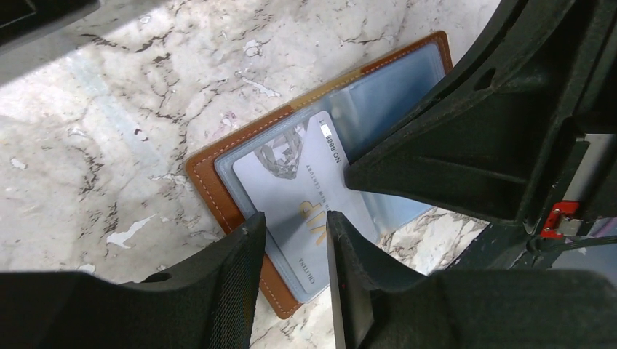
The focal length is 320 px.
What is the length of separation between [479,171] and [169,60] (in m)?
0.136

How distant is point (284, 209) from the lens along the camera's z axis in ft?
0.524

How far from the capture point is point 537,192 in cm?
12.3

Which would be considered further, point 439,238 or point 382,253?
point 439,238

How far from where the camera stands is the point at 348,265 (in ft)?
0.272

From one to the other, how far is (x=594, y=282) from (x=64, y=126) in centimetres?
15.0

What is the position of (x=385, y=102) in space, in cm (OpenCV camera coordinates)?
(4.1, -4.2, 17.5)

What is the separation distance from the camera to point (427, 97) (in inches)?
5.70

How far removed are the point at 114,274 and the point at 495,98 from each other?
6.75 inches

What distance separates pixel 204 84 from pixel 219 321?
0.100 meters

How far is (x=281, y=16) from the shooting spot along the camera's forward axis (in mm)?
145

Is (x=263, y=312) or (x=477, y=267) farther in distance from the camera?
(x=477, y=267)

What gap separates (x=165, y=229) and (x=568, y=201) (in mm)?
164

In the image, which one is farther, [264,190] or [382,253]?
[264,190]

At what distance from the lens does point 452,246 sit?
254mm

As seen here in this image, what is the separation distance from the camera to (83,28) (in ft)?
0.366

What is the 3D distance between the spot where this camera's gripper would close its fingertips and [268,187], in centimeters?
2.0

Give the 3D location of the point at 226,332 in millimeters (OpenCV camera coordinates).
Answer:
(-21, 38, 77)

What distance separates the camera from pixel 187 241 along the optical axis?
0.484ft

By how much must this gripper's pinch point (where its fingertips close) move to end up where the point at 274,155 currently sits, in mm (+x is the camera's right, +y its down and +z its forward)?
(-11, -29, 3)

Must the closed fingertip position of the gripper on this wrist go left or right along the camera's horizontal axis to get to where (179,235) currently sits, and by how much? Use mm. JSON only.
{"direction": "left", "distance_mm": 54}

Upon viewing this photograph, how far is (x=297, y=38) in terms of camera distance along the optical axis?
0.151 metres

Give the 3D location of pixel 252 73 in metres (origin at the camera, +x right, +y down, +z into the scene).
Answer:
(-0.027, -0.048, 0.144)

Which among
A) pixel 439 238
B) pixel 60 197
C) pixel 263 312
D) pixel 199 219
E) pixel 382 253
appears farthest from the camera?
pixel 439 238

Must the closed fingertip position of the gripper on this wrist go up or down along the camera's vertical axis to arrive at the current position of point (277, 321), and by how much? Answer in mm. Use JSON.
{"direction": "down", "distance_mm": 66}

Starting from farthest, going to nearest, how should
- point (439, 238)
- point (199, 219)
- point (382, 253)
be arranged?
point (439, 238), point (199, 219), point (382, 253)

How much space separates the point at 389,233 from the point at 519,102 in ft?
0.376
